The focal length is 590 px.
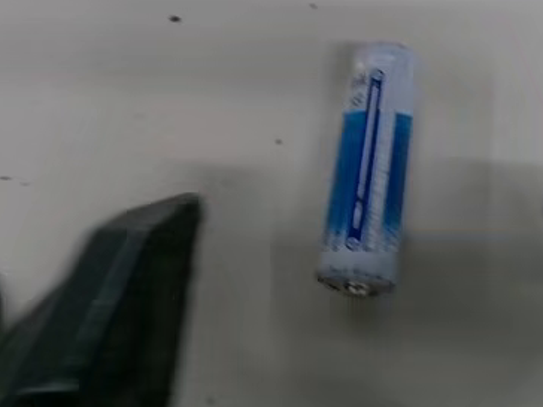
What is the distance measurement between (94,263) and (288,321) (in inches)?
1.58

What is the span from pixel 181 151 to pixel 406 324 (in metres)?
0.05

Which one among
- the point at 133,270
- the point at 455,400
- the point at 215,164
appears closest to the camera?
the point at 133,270

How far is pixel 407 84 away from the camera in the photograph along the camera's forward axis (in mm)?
109

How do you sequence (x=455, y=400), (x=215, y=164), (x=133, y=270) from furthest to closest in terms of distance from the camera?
(x=215, y=164) > (x=455, y=400) > (x=133, y=270)

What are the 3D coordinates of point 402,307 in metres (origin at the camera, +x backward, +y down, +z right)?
(-0.100, 0.018, 0.023)

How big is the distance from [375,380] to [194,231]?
3.9cm

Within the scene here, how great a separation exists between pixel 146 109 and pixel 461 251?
0.224 ft

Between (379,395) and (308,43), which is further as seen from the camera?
(308,43)

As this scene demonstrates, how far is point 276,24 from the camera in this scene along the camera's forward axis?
0.13 metres

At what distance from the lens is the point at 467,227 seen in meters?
0.10

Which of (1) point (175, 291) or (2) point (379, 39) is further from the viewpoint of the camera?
(2) point (379, 39)

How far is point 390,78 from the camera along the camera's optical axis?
10.8 centimetres

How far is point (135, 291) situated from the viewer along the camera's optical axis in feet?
0.23

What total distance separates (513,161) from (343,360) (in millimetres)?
49

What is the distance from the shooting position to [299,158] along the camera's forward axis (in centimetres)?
11.3

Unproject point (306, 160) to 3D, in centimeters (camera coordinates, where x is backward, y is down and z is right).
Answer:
(-11.3, -0.8, 0.7)

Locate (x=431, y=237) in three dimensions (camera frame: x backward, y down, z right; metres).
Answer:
(-0.104, 0.006, 0.029)

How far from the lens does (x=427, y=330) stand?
9.8 cm

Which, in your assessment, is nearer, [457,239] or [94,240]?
[94,240]

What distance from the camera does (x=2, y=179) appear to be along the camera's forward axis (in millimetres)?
119

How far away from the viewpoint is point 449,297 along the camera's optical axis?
0.326 ft
